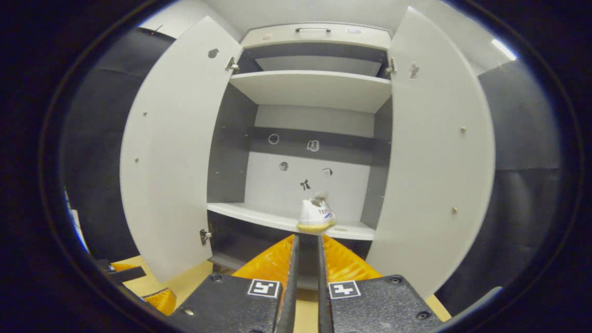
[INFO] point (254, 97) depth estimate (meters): 0.581
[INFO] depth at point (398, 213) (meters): 0.249
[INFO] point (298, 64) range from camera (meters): 0.548
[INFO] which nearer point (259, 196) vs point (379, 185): point (379, 185)
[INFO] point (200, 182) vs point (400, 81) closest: point (400, 81)
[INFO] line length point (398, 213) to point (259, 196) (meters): 0.554
